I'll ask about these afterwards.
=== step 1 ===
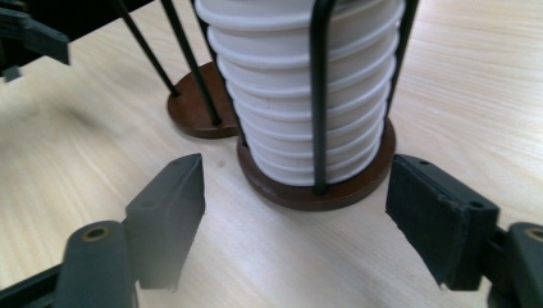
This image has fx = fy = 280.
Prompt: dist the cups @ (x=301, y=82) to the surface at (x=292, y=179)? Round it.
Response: About 0.07 meters.

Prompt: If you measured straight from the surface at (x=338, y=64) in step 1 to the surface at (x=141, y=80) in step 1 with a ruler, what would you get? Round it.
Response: approx 0.27 meters

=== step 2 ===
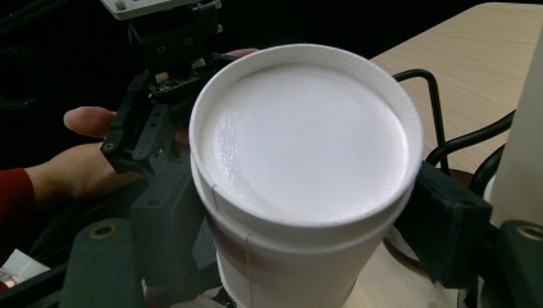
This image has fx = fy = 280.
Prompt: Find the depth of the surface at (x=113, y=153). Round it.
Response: Maybe 0.16 meters.

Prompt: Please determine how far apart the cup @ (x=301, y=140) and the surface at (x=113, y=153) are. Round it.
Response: Somewhere around 0.13 meters.

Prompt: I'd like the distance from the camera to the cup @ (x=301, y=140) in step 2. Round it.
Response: Estimated at 0.07 meters.

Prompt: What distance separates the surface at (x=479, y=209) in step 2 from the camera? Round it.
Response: Approximately 0.07 meters.

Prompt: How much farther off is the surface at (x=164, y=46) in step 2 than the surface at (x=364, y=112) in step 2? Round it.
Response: The surface at (x=164, y=46) in step 2 is 0.10 meters farther back.

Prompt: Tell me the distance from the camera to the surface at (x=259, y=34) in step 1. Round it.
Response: Looks like 0.10 meters.

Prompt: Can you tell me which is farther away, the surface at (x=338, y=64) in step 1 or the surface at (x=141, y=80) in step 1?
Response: The surface at (x=141, y=80) in step 1, by depth.

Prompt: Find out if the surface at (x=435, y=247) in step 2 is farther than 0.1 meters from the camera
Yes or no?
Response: no

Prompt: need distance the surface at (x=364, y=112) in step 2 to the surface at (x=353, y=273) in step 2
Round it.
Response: 0.05 meters

